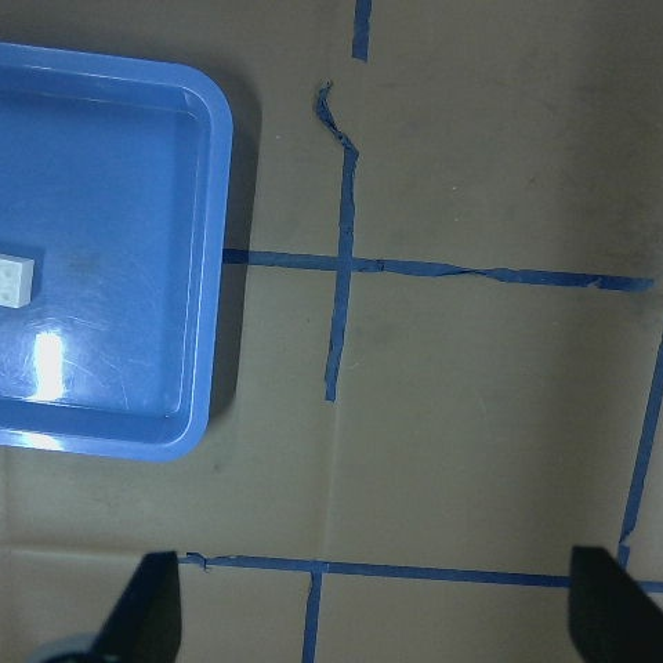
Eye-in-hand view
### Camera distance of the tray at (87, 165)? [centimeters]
43.4 cm

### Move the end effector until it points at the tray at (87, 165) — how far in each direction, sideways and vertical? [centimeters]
Left: 17.3 cm, up: 14.6 cm

